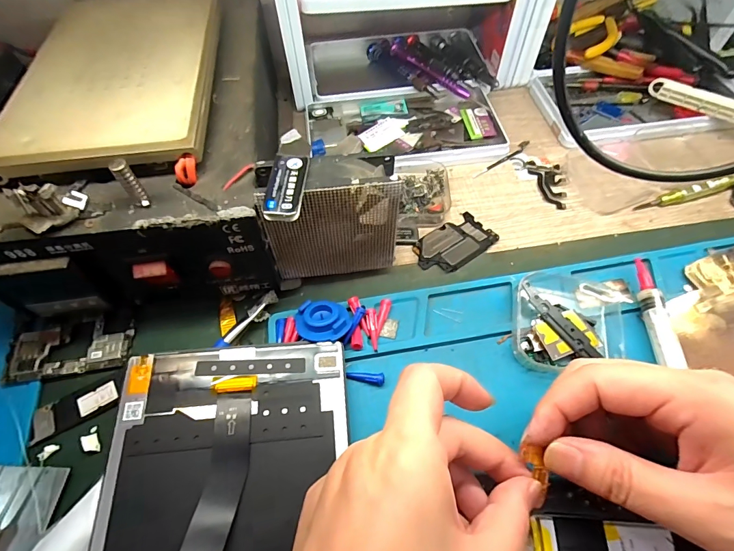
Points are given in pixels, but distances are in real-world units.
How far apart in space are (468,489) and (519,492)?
0.085ft

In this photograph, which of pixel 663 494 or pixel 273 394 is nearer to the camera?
pixel 663 494

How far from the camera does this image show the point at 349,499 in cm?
14.0

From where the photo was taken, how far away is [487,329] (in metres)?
0.25

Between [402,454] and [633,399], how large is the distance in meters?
0.10

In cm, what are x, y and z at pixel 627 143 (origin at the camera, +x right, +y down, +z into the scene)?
(22.5, -11.5, 32.9)

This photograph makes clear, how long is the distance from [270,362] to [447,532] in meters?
0.13

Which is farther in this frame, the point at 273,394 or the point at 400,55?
the point at 400,55

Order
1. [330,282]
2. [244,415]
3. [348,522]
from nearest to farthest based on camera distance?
[348,522], [244,415], [330,282]

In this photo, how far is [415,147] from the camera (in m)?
0.35

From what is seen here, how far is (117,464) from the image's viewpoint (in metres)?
0.20

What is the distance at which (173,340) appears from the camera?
0.860 feet

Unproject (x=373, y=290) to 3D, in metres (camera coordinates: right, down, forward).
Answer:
(0.005, 0.011, 0.274)

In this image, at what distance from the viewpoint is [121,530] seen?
0.18 m

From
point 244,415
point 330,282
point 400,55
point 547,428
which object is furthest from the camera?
point 400,55

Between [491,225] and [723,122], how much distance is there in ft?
0.80

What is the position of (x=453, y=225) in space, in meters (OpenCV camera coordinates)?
(0.068, -0.039, 0.300)

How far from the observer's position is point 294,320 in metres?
0.25

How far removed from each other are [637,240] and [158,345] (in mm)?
359

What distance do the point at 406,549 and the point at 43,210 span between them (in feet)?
0.72

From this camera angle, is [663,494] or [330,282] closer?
[663,494]

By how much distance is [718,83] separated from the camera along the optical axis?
1.223ft

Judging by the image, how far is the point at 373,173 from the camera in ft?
0.73
